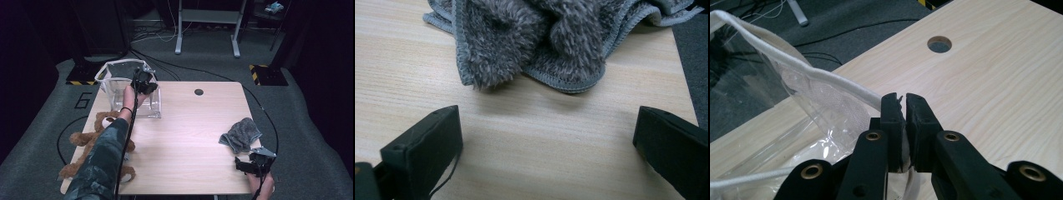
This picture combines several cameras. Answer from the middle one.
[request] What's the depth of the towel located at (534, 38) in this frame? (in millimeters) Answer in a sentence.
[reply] The camera sees the towel located at (534, 38) at a depth of 89mm.
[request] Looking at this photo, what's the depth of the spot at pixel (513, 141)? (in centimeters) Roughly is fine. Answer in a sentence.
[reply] The camera sees the spot at pixel (513, 141) at a depth of 10cm.
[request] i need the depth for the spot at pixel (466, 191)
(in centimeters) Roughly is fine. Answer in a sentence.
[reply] The spot at pixel (466, 191) appears at a camera distance of 9cm.
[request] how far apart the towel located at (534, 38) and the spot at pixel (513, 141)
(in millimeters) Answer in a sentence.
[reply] From the towel located at (534, 38) to the spot at pixel (513, 141) it is 55mm.
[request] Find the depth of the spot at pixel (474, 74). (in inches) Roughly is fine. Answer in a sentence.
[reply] The spot at pixel (474, 74) lies at roughly 4in from the camera.
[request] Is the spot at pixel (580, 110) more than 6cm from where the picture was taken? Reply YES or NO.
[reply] YES.
